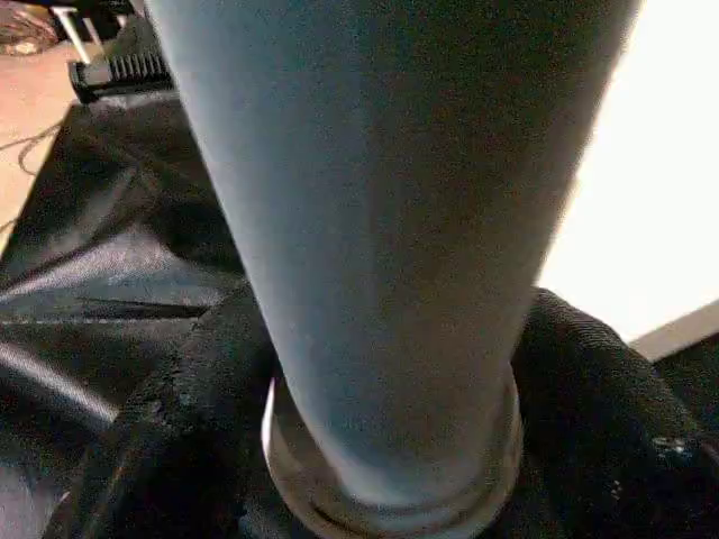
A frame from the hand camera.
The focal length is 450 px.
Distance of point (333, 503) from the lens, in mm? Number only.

85

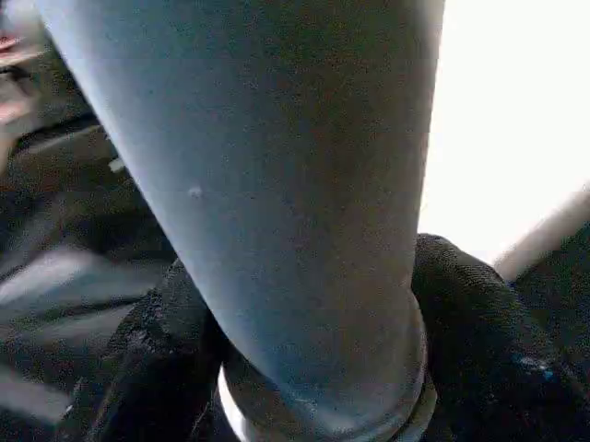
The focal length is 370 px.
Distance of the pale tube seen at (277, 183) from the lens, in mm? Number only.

45

